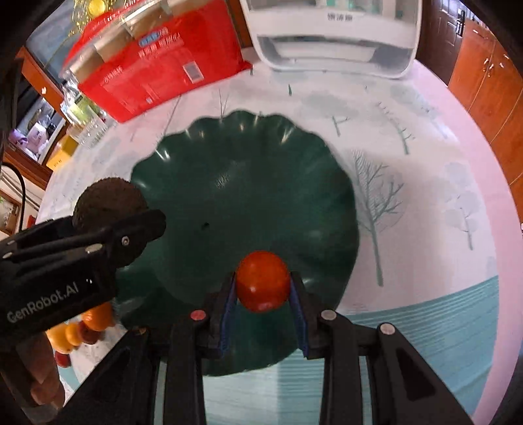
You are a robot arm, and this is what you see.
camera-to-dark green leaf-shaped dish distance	0.176 meters.
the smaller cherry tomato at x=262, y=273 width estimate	0.031 meters.
